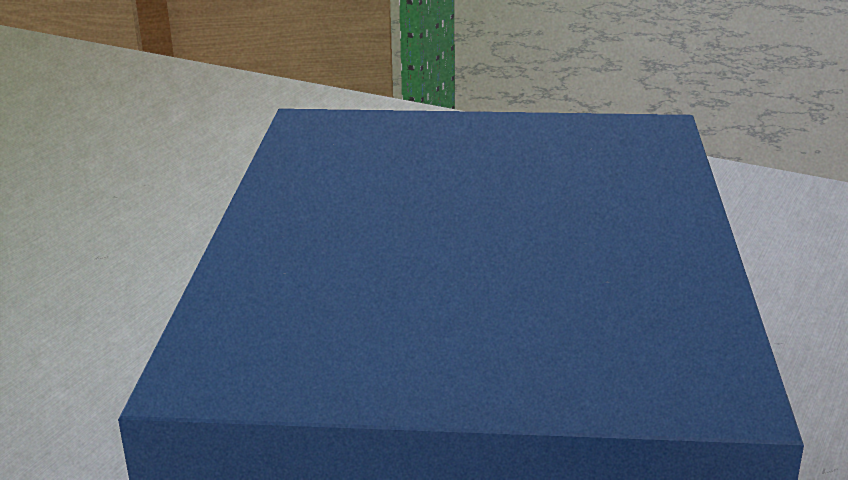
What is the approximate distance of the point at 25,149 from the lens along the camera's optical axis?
583 millimetres

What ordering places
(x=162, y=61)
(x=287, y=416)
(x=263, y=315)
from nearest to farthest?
(x=287, y=416) → (x=263, y=315) → (x=162, y=61)

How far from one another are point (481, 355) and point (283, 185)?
150 millimetres

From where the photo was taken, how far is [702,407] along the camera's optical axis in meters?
0.34

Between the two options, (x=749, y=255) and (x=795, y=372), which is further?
(x=749, y=255)

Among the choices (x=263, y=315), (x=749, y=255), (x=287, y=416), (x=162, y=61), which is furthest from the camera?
(x=162, y=61)

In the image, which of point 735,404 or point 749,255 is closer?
point 735,404

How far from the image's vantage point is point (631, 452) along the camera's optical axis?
327 millimetres

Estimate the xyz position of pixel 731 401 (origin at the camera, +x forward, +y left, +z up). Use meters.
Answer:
(0.338, -0.092, -0.049)

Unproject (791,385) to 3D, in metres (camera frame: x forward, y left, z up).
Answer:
(0.392, -0.128, -0.051)

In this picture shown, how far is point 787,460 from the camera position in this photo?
32.3 cm

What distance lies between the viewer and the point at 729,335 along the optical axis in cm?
36.9

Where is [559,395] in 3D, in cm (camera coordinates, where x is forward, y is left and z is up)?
(34.2, -4.1, -4.7)

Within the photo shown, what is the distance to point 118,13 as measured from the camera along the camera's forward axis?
1.91 m

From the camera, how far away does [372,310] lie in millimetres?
386

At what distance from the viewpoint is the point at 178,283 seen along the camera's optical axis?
461mm

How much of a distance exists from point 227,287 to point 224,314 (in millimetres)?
18

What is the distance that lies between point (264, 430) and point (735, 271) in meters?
0.18

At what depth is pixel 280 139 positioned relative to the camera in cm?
51.7

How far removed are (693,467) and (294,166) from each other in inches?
9.19

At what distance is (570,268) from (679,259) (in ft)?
0.14

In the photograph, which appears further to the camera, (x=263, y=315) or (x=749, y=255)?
(x=749, y=255)

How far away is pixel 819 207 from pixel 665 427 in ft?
0.74
